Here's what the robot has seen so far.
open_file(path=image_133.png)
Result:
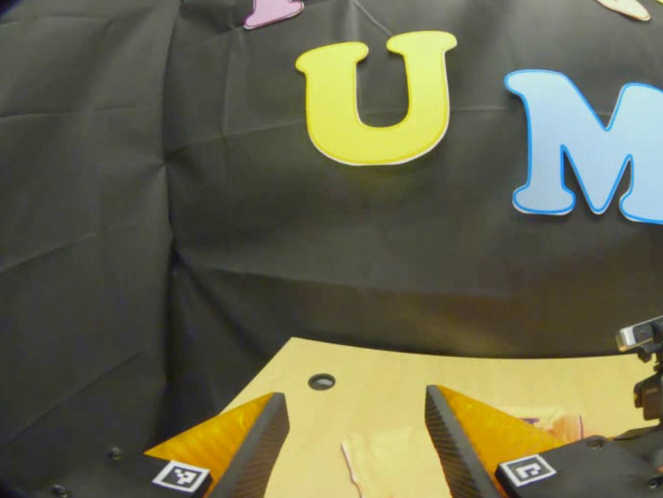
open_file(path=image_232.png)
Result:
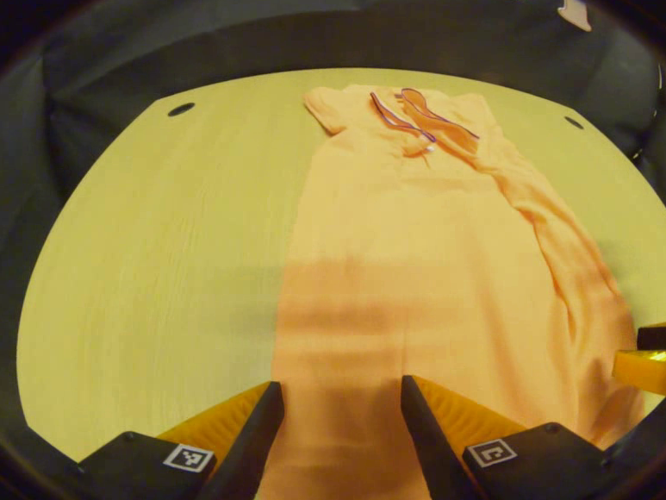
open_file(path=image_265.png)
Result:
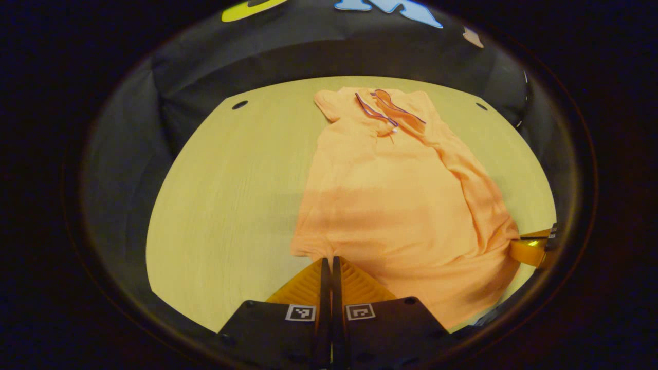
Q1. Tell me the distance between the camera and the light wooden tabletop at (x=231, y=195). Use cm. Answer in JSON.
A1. {"value_cm": 21.7}

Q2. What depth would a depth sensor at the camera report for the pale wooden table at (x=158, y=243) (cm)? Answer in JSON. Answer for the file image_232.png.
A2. {"value_cm": 22.2}

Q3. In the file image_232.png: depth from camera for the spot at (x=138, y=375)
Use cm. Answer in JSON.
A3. {"value_cm": 15.1}

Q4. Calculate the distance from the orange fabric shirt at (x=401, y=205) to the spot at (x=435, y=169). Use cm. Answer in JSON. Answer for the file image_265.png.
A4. {"value_cm": 8.9}

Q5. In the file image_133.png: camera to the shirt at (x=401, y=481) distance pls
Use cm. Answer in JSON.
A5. {"value_cm": 32.6}

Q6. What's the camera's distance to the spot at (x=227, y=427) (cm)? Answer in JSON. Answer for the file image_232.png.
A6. {"value_cm": 8.6}

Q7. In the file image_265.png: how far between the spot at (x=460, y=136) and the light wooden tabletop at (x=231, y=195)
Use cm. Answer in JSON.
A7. {"value_cm": 44.7}

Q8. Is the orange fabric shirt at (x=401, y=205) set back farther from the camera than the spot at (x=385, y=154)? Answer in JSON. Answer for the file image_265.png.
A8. {"value": false}

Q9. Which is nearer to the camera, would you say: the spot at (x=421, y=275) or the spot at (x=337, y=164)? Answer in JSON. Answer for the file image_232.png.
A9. {"value": "spot at (x=421, y=275)"}

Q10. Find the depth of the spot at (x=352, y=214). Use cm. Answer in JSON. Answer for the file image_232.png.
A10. {"value_cm": 22.2}

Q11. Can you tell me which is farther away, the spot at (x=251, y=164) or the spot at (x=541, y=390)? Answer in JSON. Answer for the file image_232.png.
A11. {"value": "spot at (x=251, y=164)"}

